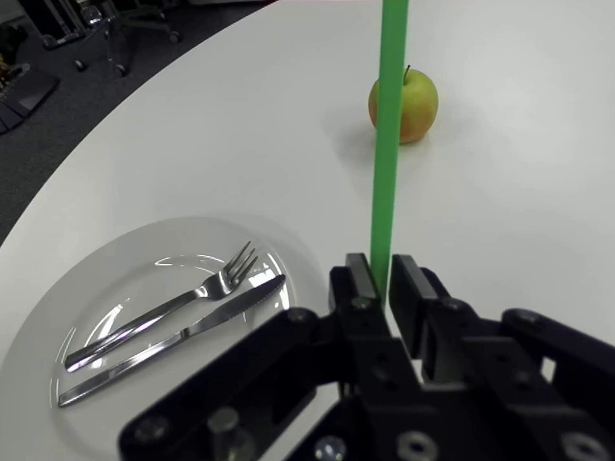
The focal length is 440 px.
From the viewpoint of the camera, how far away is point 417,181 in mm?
415

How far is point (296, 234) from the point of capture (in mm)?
409

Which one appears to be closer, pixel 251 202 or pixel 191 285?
pixel 191 285

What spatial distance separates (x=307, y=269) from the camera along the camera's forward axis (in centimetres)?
37.8

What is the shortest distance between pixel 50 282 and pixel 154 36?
252.0 cm

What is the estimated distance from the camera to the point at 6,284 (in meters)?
0.46

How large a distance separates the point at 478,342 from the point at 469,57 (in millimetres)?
505

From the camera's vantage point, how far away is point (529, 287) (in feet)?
1.06

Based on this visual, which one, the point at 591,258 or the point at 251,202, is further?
the point at 251,202

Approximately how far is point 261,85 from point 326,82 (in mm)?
93

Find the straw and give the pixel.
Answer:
(388,150)

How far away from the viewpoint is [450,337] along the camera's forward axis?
10.9 cm

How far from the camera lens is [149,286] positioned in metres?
0.40

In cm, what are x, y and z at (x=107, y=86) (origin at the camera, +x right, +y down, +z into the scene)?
(-106.7, -77.0, 230.2)

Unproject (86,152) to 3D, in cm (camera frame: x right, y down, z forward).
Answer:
(-30.4, -10.8, 59.2)

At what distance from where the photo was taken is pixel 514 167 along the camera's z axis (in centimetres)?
40.0

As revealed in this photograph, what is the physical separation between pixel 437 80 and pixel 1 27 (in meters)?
3.55

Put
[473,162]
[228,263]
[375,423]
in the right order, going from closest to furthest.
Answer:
[375,423] → [228,263] → [473,162]
